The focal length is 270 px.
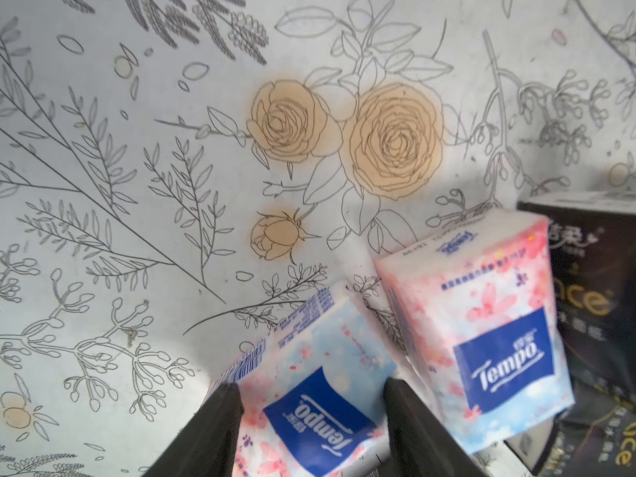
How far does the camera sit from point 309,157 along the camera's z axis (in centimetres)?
10.1

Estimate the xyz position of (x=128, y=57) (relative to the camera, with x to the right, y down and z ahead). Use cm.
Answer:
(-6.3, -5.7, 8.7)

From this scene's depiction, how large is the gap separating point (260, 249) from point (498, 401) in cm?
10.0

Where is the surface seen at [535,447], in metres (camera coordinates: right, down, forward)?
(0.094, 0.085, 0.120)

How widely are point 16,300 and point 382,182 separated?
14.9cm

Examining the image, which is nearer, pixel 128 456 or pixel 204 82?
pixel 204 82

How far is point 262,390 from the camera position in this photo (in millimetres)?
87

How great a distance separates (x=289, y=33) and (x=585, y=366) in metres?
0.146

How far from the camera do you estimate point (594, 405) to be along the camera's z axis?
112 mm

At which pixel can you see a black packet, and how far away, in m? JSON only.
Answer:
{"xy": [615, 289], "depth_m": 0.082}

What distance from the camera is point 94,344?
0.107 metres

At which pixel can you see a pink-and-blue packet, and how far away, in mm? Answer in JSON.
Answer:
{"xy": [318, 372], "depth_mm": 87}

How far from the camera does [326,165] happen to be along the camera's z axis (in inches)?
4.03

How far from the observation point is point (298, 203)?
10.4cm

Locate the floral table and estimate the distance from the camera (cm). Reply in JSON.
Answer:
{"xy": [86, 165], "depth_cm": 9.3}

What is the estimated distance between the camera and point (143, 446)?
0.119 m

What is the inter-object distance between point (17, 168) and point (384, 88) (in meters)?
0.133

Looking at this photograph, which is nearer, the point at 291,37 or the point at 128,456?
the point at 291,37

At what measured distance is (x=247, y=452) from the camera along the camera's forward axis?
0.290 feet
